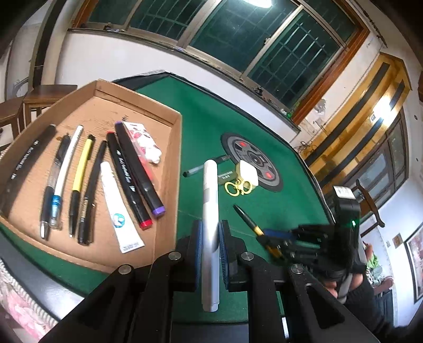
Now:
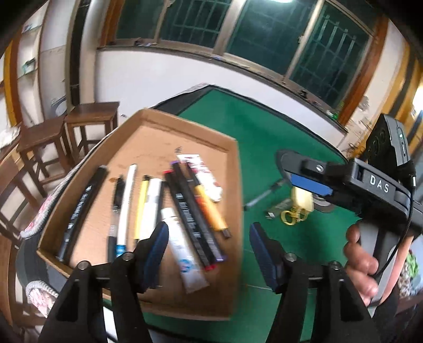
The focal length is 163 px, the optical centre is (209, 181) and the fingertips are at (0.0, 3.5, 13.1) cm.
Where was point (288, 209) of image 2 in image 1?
[231, 180]
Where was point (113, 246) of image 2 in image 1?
[50, 195]
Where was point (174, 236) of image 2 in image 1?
[110, 190]
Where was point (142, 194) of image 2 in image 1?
[84, 151]
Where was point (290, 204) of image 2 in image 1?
[234, 176]
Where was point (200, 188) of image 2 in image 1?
[140, 149]
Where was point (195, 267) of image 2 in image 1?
[130, 223]
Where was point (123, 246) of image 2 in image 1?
[60, 197]
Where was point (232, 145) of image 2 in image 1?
[177, 118]
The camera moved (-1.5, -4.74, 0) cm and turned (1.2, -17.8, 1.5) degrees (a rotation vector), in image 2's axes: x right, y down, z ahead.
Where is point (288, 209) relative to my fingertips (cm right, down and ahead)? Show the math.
In image 1: (231, 180)
Lens distortion: too large to triangulate
Depth ≈ 27.3 cm
Right of the camera ≈ 14.5 cm
Down from the camera ≈ 5.0 cm
From the fingertips = (right, down, depth) - fingertips = (14.5, 5.0, 27.3) - (0.0, 3.5, 13.1) = (14.5, 1.5, 14.2) cm
If I closed now, would that point be between the fingertips? no
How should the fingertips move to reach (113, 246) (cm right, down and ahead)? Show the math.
In image 1: (50, 195)
Lens distortion: too large to triangulate
Depth ≈ 14.0 cm
Right of the camera ≈ -10.1 cm
Down from the camera ≈ 6.8 cm
From the fingertips = (right, down, depth) - fingertips = (-10.1, 6.8, 14.0) - (0.0, 3.5, 13.1) = (-10.1, 3.3, 0.9) cm
If I closed now, would that point be between the fingertips? no
